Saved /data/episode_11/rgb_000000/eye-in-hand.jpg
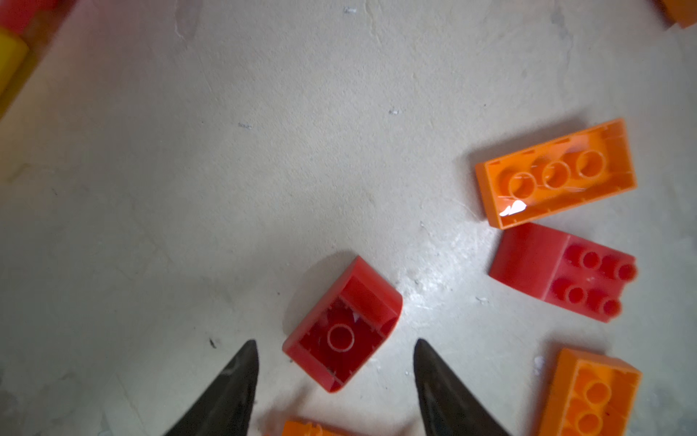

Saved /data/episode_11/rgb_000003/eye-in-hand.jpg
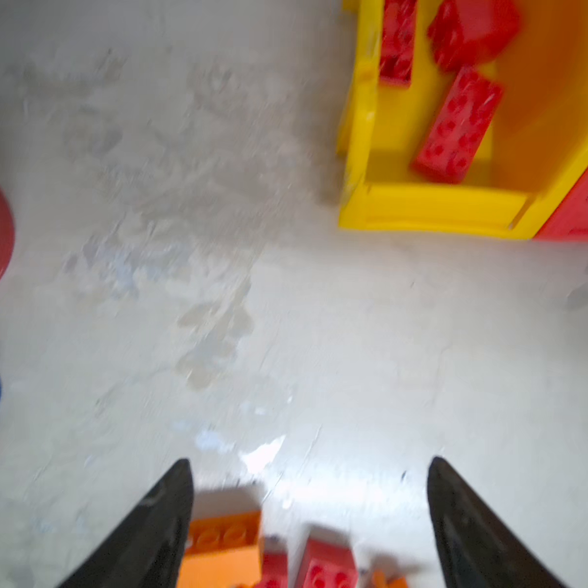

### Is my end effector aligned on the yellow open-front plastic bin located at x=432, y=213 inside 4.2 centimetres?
no

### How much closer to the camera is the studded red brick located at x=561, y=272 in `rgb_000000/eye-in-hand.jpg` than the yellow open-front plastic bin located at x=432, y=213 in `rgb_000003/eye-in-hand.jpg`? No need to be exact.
7 centimetres

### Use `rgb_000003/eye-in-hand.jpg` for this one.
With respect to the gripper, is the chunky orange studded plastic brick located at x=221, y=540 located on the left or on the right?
left

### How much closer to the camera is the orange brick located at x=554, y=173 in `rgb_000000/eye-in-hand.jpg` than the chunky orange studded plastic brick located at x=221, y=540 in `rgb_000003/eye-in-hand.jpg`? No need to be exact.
8 centimetres

